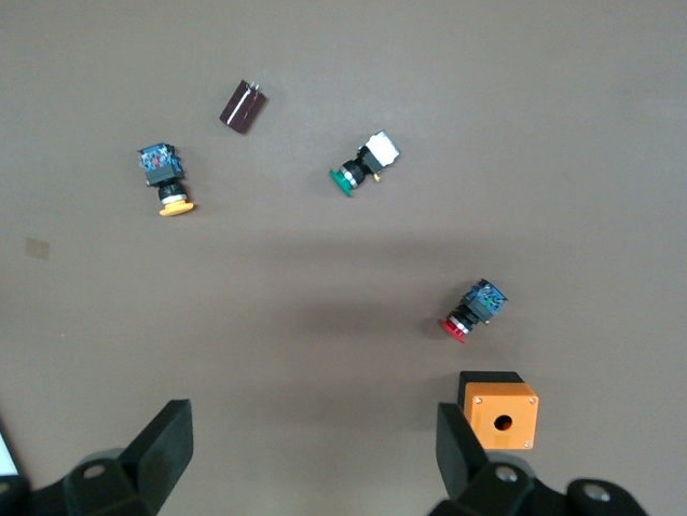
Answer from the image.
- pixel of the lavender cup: No lavender cup in view.
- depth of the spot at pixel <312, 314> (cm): 54
